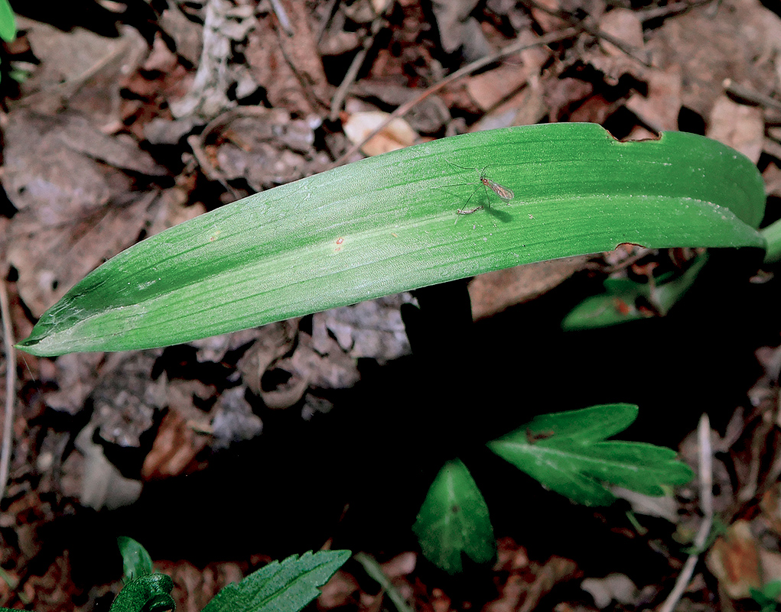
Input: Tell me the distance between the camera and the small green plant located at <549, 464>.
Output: Roughly 119 millimeters from the viewpoint.
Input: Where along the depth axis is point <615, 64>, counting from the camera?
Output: The camera is 155 millimeters from point <615, 64>.
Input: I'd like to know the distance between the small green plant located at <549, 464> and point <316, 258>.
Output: Approximately 70 millimeters.
